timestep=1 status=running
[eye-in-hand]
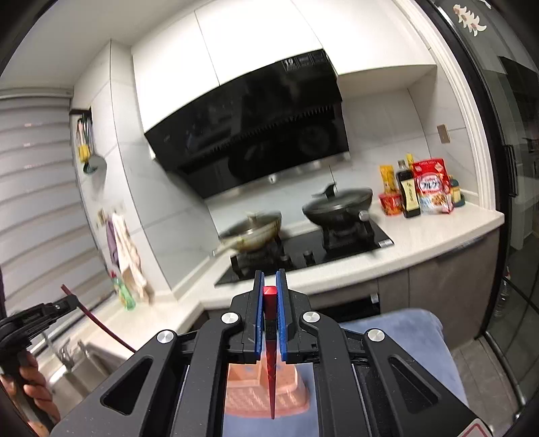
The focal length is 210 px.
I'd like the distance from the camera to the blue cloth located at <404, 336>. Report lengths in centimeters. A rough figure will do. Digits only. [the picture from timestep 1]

36

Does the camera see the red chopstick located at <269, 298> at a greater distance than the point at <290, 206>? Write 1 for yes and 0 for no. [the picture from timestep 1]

0

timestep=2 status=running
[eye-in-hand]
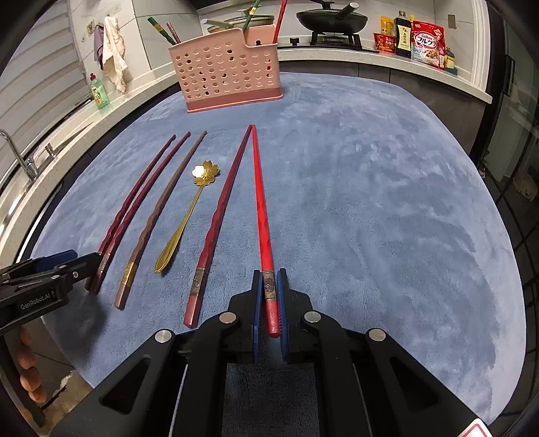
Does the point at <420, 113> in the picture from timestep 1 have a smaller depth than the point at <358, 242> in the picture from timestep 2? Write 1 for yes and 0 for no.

0

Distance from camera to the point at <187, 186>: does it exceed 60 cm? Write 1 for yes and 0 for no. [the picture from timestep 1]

1

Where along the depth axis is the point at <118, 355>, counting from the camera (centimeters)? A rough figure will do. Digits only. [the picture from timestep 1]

48

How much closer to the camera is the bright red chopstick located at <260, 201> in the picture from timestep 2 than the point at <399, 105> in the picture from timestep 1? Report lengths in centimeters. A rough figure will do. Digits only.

74

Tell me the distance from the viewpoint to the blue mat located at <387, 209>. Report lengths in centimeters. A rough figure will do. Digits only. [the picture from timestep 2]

15

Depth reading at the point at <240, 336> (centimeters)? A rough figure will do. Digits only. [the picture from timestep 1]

7

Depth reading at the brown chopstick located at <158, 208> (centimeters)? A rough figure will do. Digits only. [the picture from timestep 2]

17

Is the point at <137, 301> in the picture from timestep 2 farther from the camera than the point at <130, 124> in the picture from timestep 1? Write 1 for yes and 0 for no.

0

